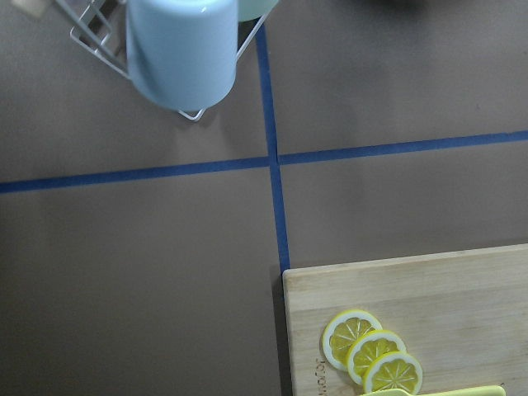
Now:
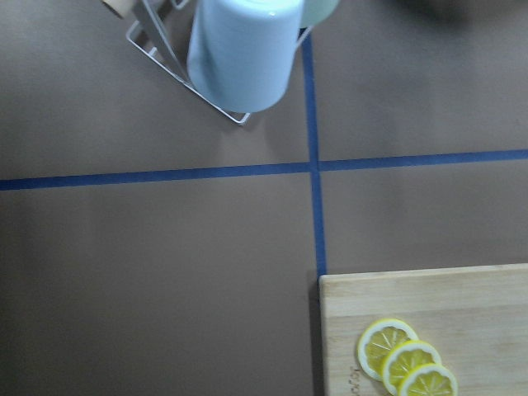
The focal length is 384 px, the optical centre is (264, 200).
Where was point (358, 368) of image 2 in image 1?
[323, 360]
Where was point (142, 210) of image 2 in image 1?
[98, 213]
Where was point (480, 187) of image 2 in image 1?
[441, 175]
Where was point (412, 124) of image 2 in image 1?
[371, 114]
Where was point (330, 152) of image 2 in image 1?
[289, 145]
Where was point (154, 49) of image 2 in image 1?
[100, 44]
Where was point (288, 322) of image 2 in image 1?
[253, 318]
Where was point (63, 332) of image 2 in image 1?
[24, 341]
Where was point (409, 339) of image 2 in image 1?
[373, 329]
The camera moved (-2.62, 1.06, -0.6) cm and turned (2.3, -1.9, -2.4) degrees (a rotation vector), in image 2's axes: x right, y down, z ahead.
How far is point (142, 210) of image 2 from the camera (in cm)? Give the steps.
Match in image 1: (98, 213)
Lens distortion: small
Corrected for the turn = (98, 213) rotated by (-2.3, 1.9, 2.4) degrees = (112, 222)
Parallax in x = 112 - 142 = -30 px
Pixels from centre = 112 - 264 = -152 px
Depth = (focal length × move right - pixels from centre × move ahead) / parallax = (384 × (-2.62) - (-152) × (-0.6)) / (-30) = (-1006.08 - 91.2) / (-30) = -1097.28 / (-30) = 36.6 cm
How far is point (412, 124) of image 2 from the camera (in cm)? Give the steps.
Match in image 1: (371, 114)
Lens distortion: small
Corrected for the turn = (371, 114) rotated by (-2.3, 1.9, 2.4) degrees = (387, 134)
Parallax in x = 387 - 412 = -25 px
Pixels from centre = 387 - 264 = 123 px
Depth = (focal length × move right - pixels from centre × move ahead) / parallax = (384 × (-2.62) - 123 × (-0.6)) / (-25) = (-1006.08 - (-73.8)) / (-25) = -932.28 / (-25) = 37.3 cm
